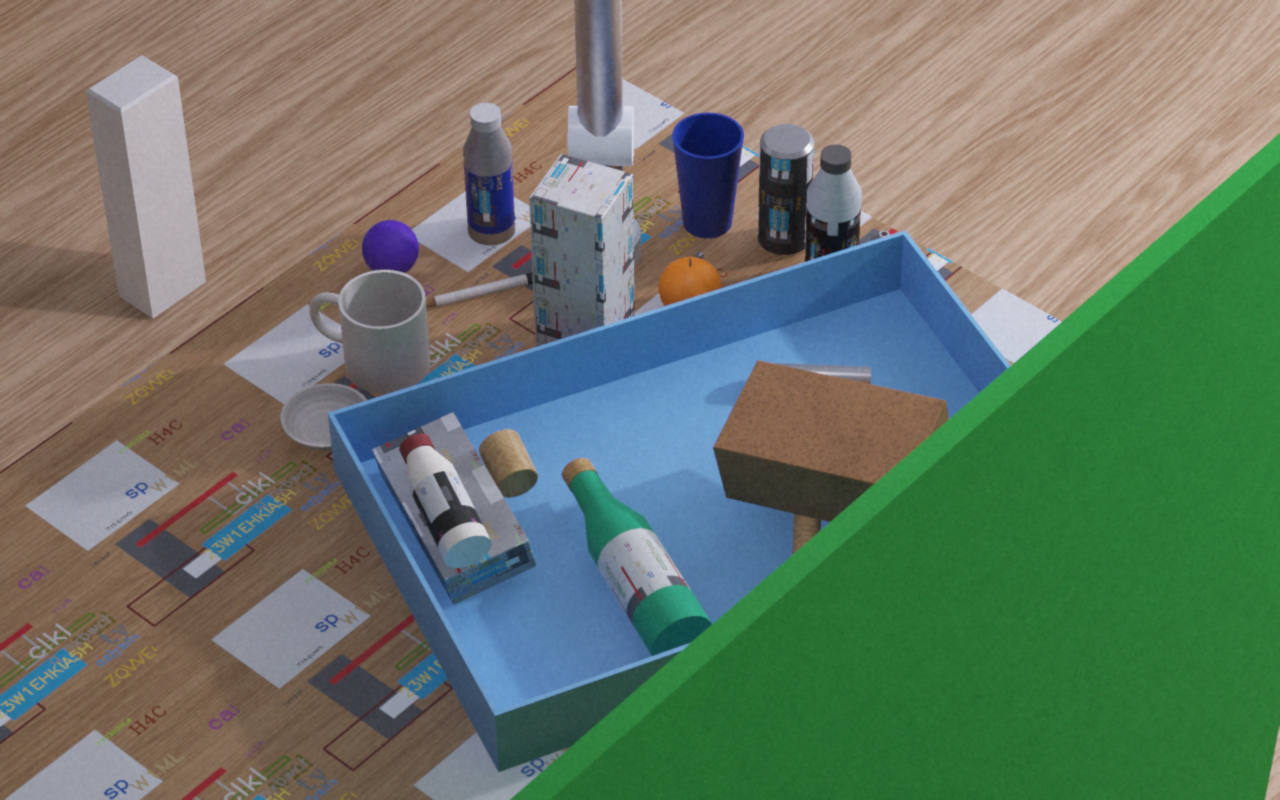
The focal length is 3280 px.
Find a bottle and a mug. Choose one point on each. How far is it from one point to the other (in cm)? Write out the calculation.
Bottle: at (635, 565), depth ≈ 289.5 cm
Mug: at (380, 330), depth ≈ 308.3 cm
Difference in the image plane ≈ 32.0 cm
Depth difference = 308.3 - 289.5 = 18.8 cm
Distance = √(difference in the image plane² + depth difference²) = √(32.0² + 18.8²) = 37.1 cm
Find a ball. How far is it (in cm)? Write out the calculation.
Position in the image: (390, 246)
Opposite edges: (362, 244), (418, 247)
Apparent span = √((418 - 362)² + (247 - 244)²) = 56 px
True span ≈ 5.5 cm
Depth = focal length × true span / apparent span = 3280 × 5.5 / 56 = 322.1 cm
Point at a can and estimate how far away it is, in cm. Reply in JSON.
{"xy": [784, 188], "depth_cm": 321.0}
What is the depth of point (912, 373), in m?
3.150
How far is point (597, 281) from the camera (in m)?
3.073
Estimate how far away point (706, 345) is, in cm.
316.9
